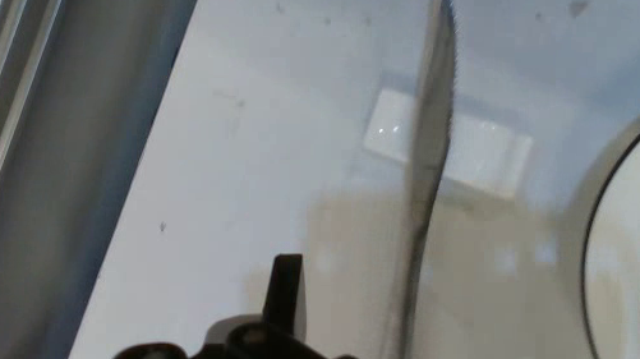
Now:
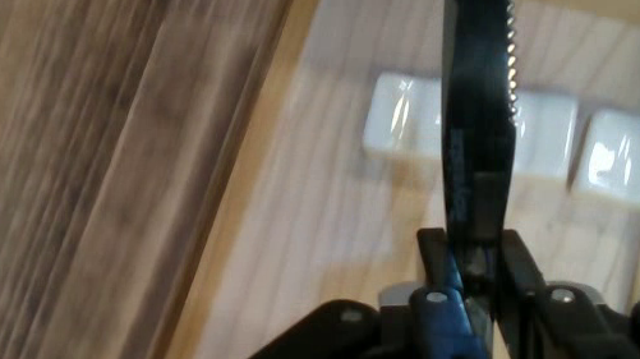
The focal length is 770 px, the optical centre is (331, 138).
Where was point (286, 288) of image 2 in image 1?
out of view
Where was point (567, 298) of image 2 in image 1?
on the gripper
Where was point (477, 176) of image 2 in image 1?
moved
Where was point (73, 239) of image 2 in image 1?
out of view
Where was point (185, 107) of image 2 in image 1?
out of view
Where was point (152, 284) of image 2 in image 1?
out of view
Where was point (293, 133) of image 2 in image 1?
out of view
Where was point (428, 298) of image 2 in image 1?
on the gripper
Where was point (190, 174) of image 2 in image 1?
out of view
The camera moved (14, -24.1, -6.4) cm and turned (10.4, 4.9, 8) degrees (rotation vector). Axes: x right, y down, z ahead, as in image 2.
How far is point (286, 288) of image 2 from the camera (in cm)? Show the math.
Same point in image 1: out of view, so can't triangulate
Estimated depth ~ 41.9 cm
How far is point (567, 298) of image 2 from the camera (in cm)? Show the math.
Same point in image 1: it moves with the camera, so can't triangulate
Estimated depth ~ 13.8 cm
